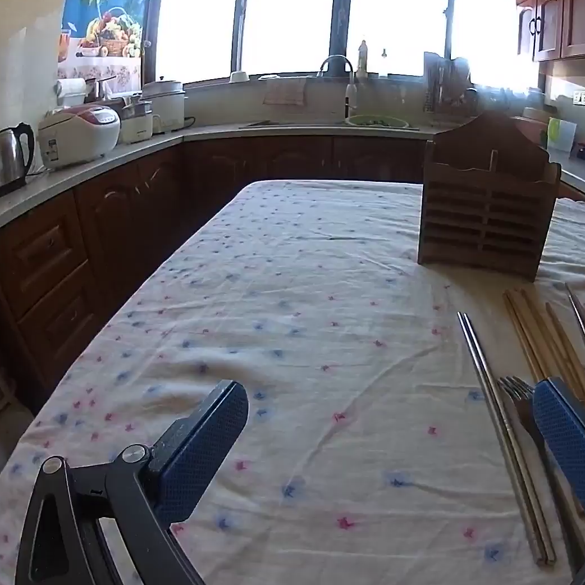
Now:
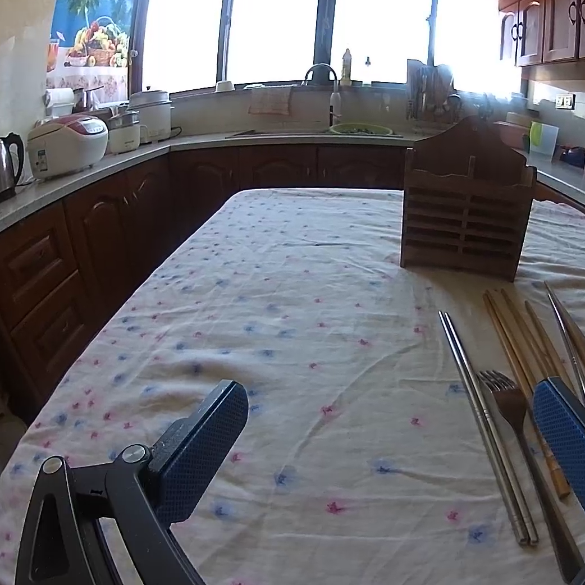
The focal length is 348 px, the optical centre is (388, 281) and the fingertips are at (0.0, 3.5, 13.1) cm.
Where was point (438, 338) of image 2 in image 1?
[457, 340]
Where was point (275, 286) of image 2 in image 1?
[287, 281]
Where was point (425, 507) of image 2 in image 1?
[440, 523]
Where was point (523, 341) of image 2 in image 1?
[544, 345]
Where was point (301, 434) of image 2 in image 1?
[311, 442]
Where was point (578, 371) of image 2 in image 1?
out of view
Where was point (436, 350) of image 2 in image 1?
[455, 353]
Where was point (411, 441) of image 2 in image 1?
[427, 452]
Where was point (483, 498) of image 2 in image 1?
[501, 514]
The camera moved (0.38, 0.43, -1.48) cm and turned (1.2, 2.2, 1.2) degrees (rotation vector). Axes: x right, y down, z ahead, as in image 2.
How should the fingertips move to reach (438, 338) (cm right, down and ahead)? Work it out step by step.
Same point in image 1: (457, 340)
Lens distortion: small
Corrected for the turn = (457, 340) rotated by (-1.2, -2.2, -1.2) degrees = (445, 346)
Parallax in y = 346 − 338 = 8 px, too small to triangulate
Depth by eye ≈ 29.4 cm
Right of the camera = (x − centre x) × depth ÷ focal length = (438 − 388) × 29.4 ÷ 348 = 4.2 cm
Down from the camera = (y − centre y) × depth ÷ focal length = (338 − 281) × 29.4 ÷ 348 = 4.8 cm
From the fingertips = (right, down, depth) − fingertips = (4.2, 4.8, 29.4) − (0.0, 3.5, 13.1) = (4.2, 1.3, 16.3) cm
Would closing now pinch that exact spot? no
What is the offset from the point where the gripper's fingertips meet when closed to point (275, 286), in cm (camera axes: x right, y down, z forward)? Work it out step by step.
Same point in image 1: (287, 281)
Lens distortion: small
Corrected for the turn = (287, 281) rotated by (-1.2, -2.2, -1.2) degrees = (272, 291)
Parallax in y = 291 − 286 = 5 px, too small to triangulate
Depth by eye ≈ 35.0 cm
Right of the camera ≈ -11.8 cm
Down from the camera ≈ 0.5 cm
From the fingertips = (right, down, depth) − fingertips = (-11.8, 0.5, 35.0) − (0.0, 3.5, 13.1) = (-11.8, -3.0, 21.9) cm
Would closing now pinch that exact spot? no
